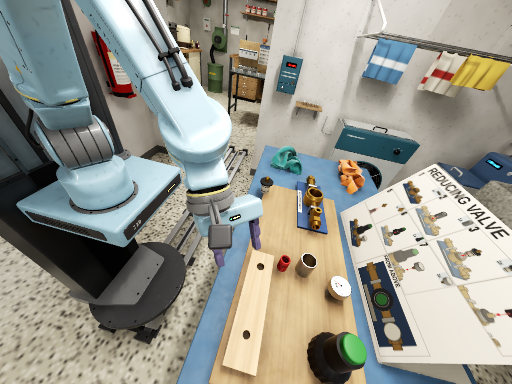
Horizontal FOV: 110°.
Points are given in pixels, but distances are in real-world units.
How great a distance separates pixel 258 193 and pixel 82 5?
585mm

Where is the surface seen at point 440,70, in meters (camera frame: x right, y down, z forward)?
(1.210, -0.797, 1.181)

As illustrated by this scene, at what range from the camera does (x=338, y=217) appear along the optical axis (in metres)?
0.668

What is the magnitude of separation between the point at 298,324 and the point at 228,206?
0.318m

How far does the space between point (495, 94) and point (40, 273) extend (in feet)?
10.942

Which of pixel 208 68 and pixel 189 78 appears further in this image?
pixel 208 68

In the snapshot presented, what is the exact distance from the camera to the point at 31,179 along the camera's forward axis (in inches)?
19.63

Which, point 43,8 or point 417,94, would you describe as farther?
point 417,94

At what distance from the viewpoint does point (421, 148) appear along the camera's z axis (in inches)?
65.22

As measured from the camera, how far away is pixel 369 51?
4.336 ft

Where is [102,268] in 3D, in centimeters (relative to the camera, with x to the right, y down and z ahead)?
(-70.4, 35.1, 82.5)

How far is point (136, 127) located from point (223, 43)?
3.742 m

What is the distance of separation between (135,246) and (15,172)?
2.163 feet

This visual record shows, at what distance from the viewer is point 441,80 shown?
3.949 ft

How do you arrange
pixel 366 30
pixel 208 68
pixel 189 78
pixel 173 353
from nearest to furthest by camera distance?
pixel 189 78 < pixel 173 353 < pixel 366 30 < pixel 208 68

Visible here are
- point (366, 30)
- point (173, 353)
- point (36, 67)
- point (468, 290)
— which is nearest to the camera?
point (36, 67)

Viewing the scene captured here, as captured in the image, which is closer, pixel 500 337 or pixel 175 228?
pixel 500 337

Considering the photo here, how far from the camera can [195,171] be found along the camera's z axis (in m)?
0.231

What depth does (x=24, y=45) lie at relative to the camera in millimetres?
247

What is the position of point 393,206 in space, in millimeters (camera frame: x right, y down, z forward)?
(404, 43, 529)

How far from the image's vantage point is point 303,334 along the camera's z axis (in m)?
0.372

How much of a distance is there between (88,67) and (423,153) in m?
2.346

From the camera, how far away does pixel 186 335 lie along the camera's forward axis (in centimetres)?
99.6
